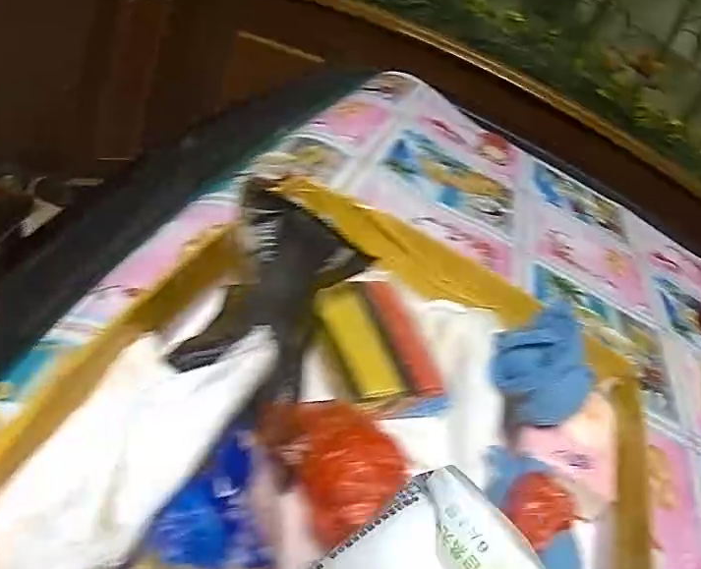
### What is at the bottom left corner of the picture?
It's a crumpled white item, possibly a plastic bag, lying along the box's left side.

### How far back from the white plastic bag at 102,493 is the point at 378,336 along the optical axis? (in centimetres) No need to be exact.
13

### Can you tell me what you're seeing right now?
I see an open box edged with yellow-brown tape, filled with crumpled plastic and other odds and ends, sitting on a surface with a colorful picture-printed cover.

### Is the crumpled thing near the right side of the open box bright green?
No, it's blue.

